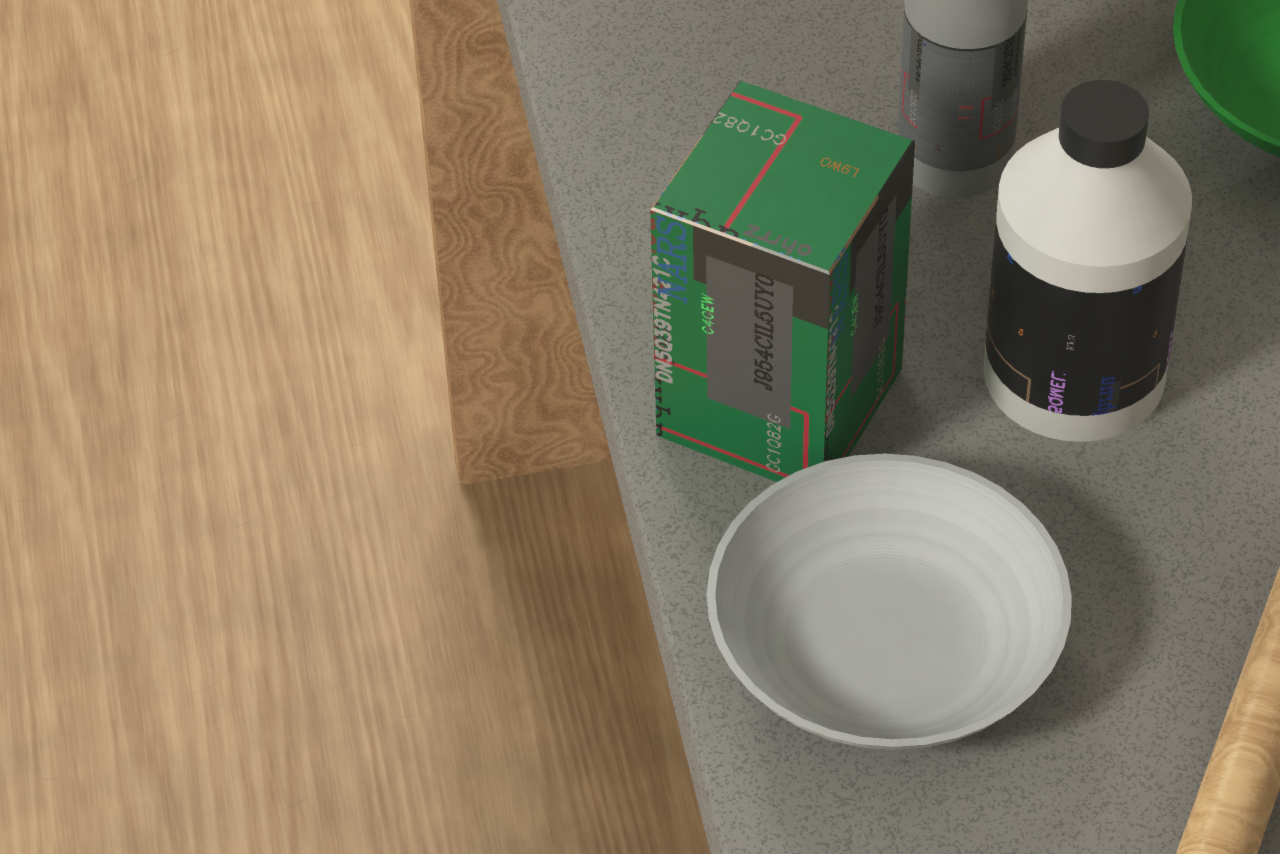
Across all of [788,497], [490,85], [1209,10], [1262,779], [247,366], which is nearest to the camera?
[1262,779]

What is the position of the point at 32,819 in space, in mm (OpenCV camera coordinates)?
(-357, 230, 2029)

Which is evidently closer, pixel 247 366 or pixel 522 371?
pixel 522 371

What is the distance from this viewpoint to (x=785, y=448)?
4.085 feet

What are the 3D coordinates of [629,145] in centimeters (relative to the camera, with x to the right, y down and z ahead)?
(-0.4, -11.2, 137.3)

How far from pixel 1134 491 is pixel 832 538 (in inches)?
4.51

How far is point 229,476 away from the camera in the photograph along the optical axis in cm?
219.0

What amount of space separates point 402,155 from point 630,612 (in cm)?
42.1

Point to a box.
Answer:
(780, 283)

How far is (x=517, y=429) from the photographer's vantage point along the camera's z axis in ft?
7.056

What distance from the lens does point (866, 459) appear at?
123.3 centimetres

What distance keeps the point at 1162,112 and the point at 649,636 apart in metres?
0.794

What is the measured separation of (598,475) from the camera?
7.168 feet

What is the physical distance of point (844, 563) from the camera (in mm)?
1233

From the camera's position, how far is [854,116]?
138.1 centimetres

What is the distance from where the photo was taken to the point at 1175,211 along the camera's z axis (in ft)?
3.958

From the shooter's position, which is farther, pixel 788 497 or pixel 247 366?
pixel 247 366

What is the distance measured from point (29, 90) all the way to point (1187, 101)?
1221 mm
